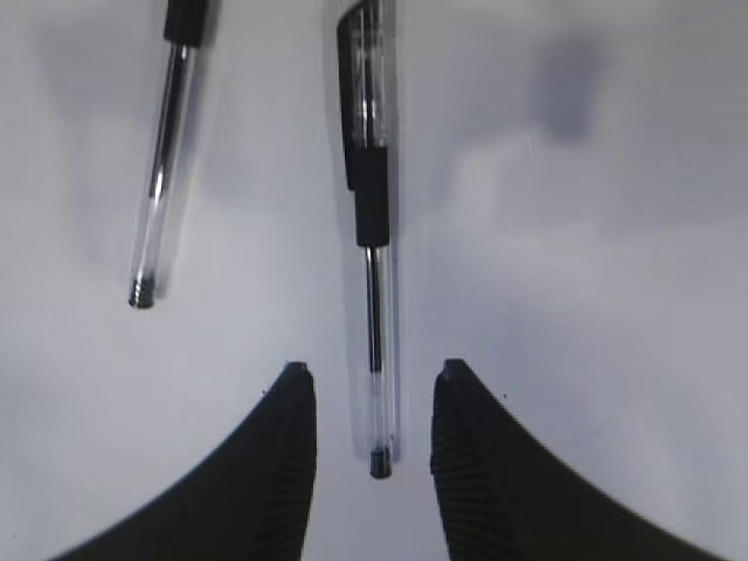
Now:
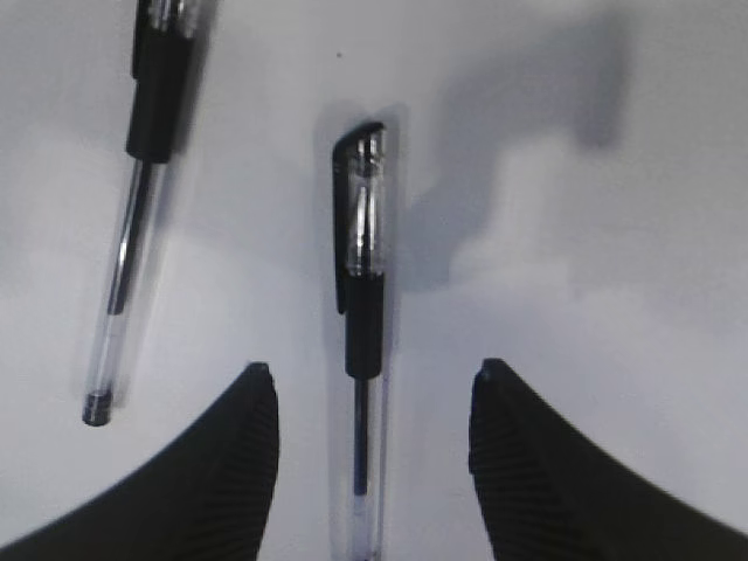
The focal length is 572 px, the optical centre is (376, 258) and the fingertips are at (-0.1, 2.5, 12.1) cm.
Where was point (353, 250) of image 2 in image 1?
[357, 117]
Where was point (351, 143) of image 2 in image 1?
[352, 13]
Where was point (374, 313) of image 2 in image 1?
[379, 182]
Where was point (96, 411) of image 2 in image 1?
[140, 294]
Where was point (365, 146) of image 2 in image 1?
[364, 15]
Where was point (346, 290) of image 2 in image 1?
[354, 165]
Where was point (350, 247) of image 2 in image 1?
[354, 113]
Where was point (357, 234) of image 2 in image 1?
[361, 103]
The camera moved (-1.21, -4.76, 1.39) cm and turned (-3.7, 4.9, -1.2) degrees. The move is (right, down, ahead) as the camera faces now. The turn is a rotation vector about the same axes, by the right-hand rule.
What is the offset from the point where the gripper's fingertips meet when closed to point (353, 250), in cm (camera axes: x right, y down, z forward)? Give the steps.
In image 1: (357, 117)
Lens distortion: small
Without the rotation = (357, 117) rotated by (3.7, -4.9, 1.2) degrees = (310, 75)
Parallax in y = 75 - 250 = -175 px
Pixels from centre = 75 - 258 = -183 px
Depth = (focal length * move down - pixels from centre * move ahead) / parallax = (572 * (-4.76) - (-183) * 1.39) / (-175) = (-2722.72 - (-254.37)) / (-175) = -2468.35 / (-175) = 14.1 cm
Right of the camera = (x - centre x) * depth / focal length = (353 - 376) * 14.1 / 572 = -0.6 cm
Down from the camera = (y - centre y) * depth / focal length = (250 - 258) * 14.1 / 572 = -0.2 cm
From the fingertips = (right, down, depth) - fingertips = (-0.6, -0.2, 14.1) - (-0.1, 2.5, 12.1) = (-0.5, -2.7, 2.0) cm
Would closing now pinch that exact spot? no
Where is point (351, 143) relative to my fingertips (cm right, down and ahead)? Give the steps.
In image 1: (352, 13)
Lens distortion: small
Without the rotation = (352, 13) rotated by (3.7, -4.9, 1.2) degrees = (307, -35)
Parallax in y = -35 - 143 = -178 px
Pixels from centre = -35 - 258 = -293 px
Depth = (focal length * move down - pixels from centre * move ahead) / parallax = (572 * (-4.76) - (-293) * 1.39) / (-178) = (-2722.72 - (-407.27)) / (-178) = -2315.45 / (-178) = 13.0 cm
Right of the camera = (x - centre x) * depth / focal length = (351 - 376) * 13.0 / 572 = -0.6 cm
Down from the camera = (y - centre y) * depth / focal length = (143 - 258) * 13.0 / 572 = -2.6 cm
From the fingertips = (right, down, depth) - fingertips = (-0.6, -2.6, 13.0) - (-0.1, 2.5, 12.1) = (-0.5, -5.1, 0.9) cm
Would closing now pinch that exact spot? no
